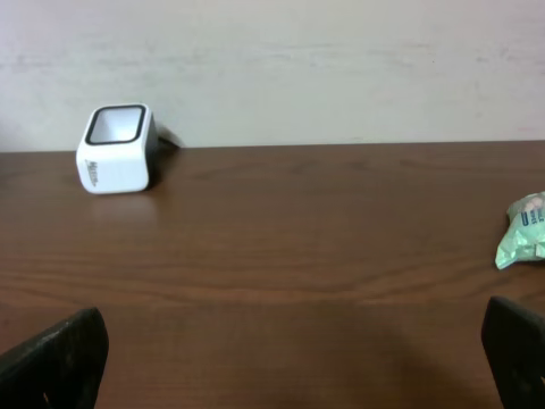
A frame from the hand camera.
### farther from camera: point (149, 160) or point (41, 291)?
point (149, 160)

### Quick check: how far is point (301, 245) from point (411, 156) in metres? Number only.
0.280

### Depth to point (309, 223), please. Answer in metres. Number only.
0.423

